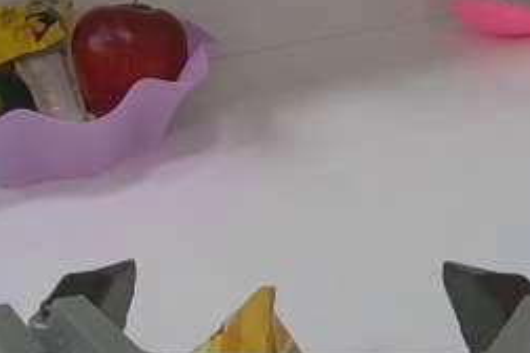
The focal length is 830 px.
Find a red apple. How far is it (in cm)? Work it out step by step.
Pixel: (127, 43)
Edge pixels: (76, 73), (180, 21)
Apparent size = √((180 - 76)² + (73 - 21)²) = 116 px
Physical size ≈ 7.5 cm
Distance = focal length × physical size / apparent size = 830 × 7.5 / 116 = 53.7 cm
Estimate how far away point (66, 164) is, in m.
0.480
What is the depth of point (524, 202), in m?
0.423
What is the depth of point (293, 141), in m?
0.517
